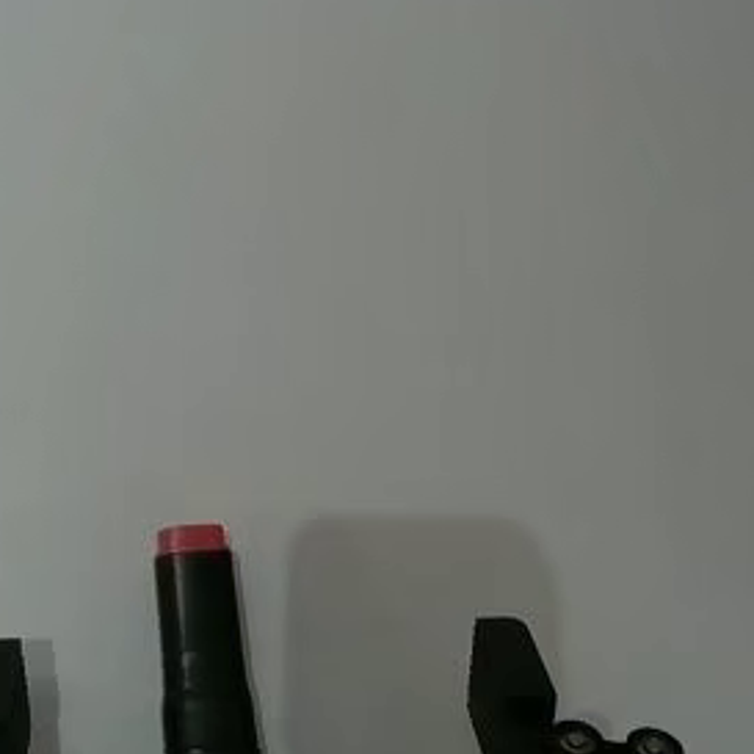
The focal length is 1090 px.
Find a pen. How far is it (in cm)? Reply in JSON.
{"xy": [197, 713], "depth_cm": 18.1}
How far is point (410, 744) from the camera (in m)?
0.20
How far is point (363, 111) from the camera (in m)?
0.25
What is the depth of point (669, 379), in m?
0.23
